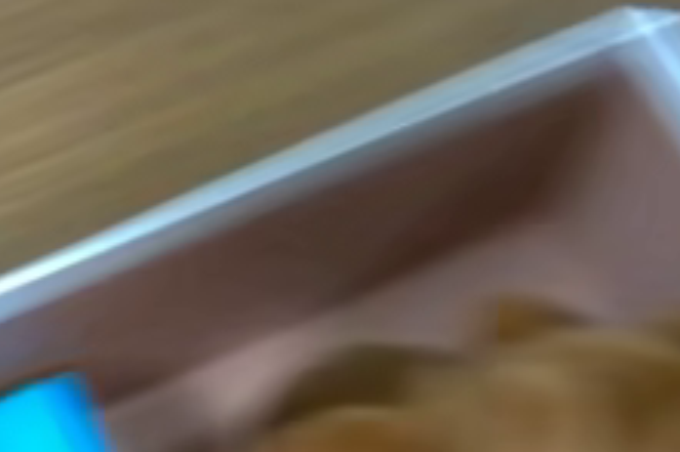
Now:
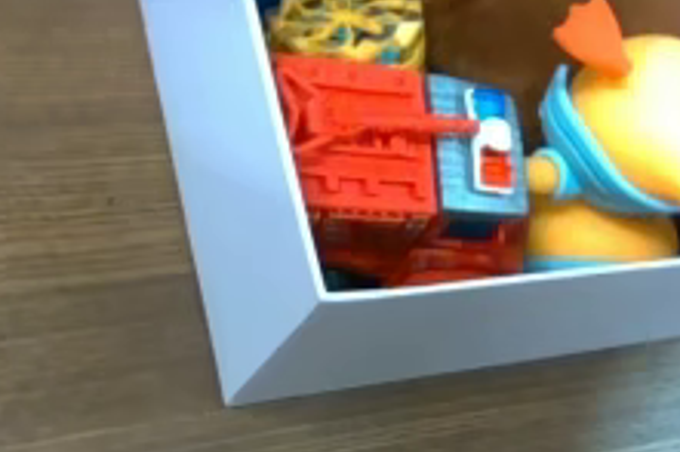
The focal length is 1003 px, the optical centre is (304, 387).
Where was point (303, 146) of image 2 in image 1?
out of view
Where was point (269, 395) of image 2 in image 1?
out of view
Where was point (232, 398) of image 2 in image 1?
out of view
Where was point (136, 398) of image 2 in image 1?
out of view
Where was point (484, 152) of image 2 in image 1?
out of view
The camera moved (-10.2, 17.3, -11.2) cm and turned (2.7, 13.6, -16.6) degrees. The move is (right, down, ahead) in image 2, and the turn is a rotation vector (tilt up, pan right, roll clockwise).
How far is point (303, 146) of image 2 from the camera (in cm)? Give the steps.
Same point in image 1: out of view, so can't triangulate
Depth ≈ 24.7 cm
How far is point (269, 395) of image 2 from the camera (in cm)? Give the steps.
Same point in image 1: out of view, so can't triangulate
Depth ≈ 30.0 cm
